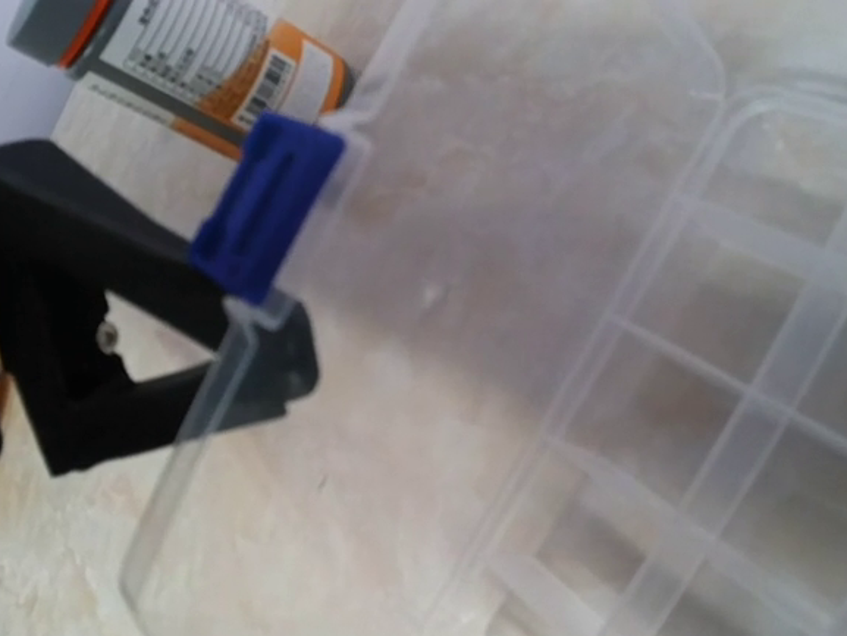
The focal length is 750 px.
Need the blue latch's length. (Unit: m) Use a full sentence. Lengthwise, the blue latch comes in at around 0.024 m.
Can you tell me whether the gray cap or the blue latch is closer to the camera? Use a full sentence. Between the gray cap and the blue latch, the one more in the foreground is the blue latch.
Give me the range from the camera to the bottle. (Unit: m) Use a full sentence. The bottle appears at a camera distance of 0.217 m.
